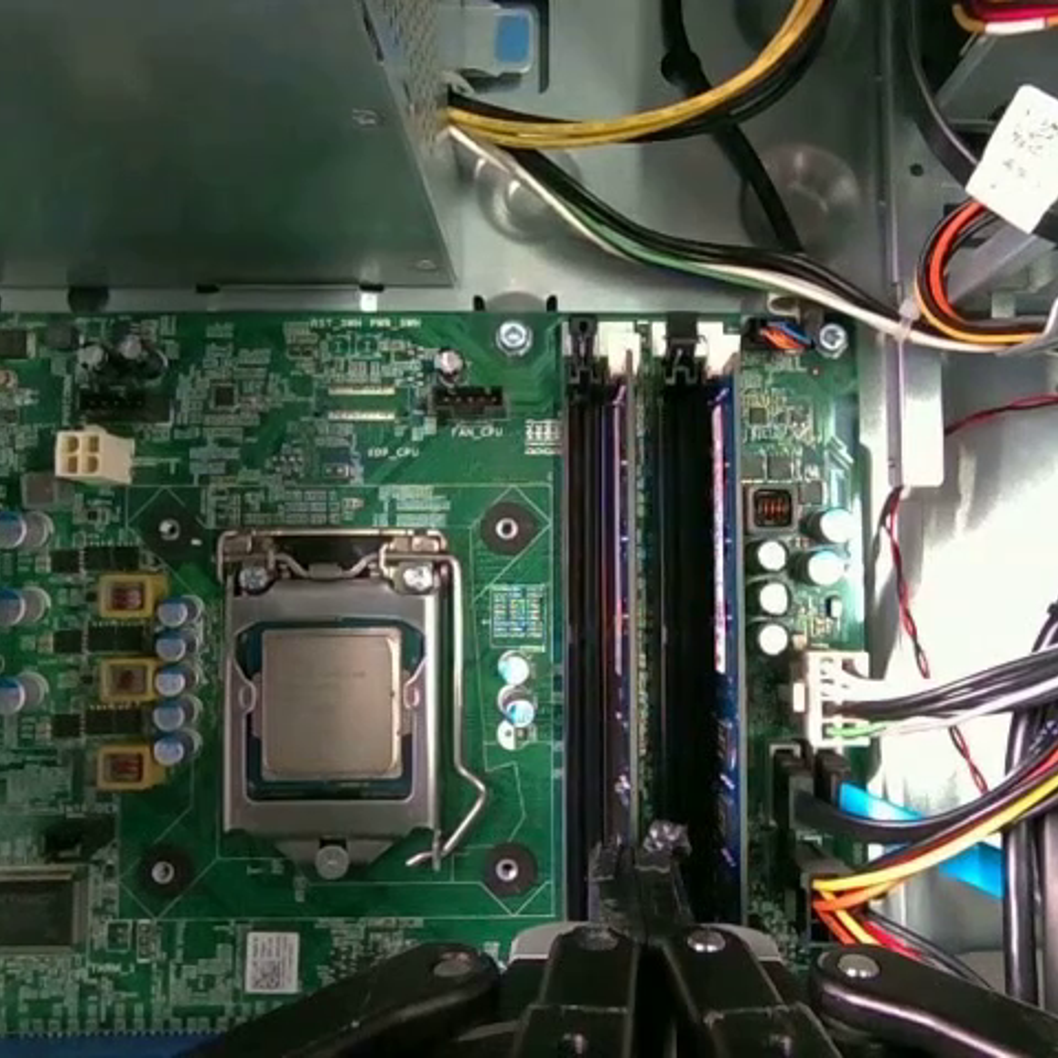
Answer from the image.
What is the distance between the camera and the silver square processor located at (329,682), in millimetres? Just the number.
187

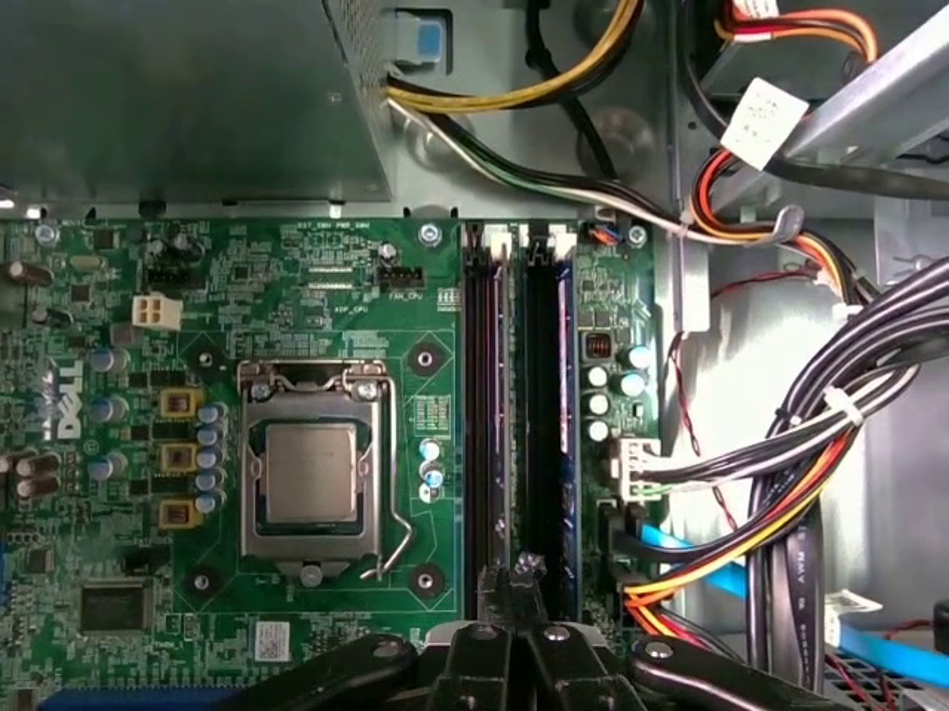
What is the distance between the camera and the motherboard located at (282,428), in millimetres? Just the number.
195

